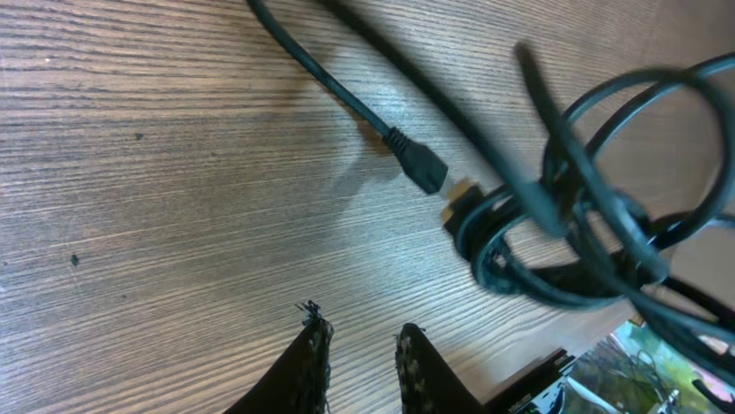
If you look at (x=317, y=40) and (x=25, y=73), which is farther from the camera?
(x=317, y=40)

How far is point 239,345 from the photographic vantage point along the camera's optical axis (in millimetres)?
203

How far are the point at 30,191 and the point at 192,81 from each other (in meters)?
0.07

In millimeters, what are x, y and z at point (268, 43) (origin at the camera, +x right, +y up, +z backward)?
(-42, 69, -155)

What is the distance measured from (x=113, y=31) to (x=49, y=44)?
0.02 metres

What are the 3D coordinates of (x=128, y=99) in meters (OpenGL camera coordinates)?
(-0.087, 0.039, -0.134)

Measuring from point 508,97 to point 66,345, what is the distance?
0.28 m

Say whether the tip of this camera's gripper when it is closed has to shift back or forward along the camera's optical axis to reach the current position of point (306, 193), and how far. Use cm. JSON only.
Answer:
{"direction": "forward", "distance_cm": 9.8}

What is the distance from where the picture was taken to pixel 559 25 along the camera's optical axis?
262mm

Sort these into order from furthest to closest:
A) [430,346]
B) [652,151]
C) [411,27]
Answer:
[652,151], [411,27], [430,346]

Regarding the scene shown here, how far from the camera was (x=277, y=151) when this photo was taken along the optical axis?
0.17 meters

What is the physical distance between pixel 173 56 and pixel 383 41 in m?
0.10

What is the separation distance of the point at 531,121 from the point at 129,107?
0.857ft

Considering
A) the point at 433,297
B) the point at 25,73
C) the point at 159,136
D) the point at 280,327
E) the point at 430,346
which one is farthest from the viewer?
the point at 433,297

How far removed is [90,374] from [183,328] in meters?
0.04

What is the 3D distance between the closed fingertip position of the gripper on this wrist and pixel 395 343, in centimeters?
20.8

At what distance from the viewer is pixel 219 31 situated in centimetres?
14.3

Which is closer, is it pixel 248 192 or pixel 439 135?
pixel 248 192

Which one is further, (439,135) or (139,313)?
(439,135)

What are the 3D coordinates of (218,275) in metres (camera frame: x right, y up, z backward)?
(-0.073, -0.033, -0.181)

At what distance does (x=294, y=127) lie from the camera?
0.18 m

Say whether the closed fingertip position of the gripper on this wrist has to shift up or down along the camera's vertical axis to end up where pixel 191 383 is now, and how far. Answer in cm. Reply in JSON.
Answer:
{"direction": "down", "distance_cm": 5.9}

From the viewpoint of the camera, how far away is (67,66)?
0.12 metres

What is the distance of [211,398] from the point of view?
0.677ft

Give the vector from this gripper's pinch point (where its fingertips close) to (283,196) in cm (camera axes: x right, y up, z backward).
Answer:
(-4.1, 4.0, -9.0)

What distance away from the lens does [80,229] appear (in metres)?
0.14

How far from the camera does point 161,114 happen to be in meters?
0.14
